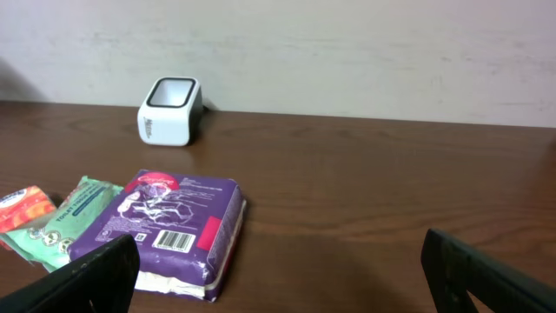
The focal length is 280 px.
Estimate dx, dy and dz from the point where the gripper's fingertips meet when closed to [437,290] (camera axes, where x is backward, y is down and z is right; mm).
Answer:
(8, 7, 51)

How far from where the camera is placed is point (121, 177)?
406 millimetres

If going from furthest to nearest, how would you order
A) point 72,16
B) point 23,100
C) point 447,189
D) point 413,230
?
1. point 23,100
2. point 72,16
3. point 447,189
4. point 413,230

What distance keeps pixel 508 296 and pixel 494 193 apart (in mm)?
401

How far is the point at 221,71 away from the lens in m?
0.560

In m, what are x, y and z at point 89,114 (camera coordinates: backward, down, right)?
(-0.588, -0.086, -0.390)

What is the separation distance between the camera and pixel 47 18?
1.766ft

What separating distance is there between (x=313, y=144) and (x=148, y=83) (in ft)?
1.211

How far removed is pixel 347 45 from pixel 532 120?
0.400 meters

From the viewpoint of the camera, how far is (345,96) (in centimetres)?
56.1

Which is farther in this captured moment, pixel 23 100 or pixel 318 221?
pixel 23 100

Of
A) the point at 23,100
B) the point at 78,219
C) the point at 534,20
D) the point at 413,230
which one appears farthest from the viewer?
the point at 23,100

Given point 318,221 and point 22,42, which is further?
point 22,42

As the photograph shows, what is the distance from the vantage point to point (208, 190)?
0.292 meters

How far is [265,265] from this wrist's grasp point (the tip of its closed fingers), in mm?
203

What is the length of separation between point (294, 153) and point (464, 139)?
1.036 ft

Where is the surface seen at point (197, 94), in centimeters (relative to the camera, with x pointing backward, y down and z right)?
(-49.1, -10.6, -13.6)

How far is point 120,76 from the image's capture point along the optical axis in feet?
1.916

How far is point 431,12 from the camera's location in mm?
472

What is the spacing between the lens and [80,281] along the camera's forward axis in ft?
0.221

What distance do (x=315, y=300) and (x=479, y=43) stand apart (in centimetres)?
51.5

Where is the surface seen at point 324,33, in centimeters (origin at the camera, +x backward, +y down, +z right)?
(-50.5, -21.9, 8.8)

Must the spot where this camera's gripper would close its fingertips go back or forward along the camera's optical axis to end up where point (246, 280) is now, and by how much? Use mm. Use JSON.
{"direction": "forward", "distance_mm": 173}

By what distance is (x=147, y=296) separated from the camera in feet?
0.833

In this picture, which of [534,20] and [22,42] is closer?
[534,20]

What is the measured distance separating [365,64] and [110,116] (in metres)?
0.520

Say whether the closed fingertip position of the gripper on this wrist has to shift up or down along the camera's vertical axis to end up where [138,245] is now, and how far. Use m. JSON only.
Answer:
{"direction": "down", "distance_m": 0.039}
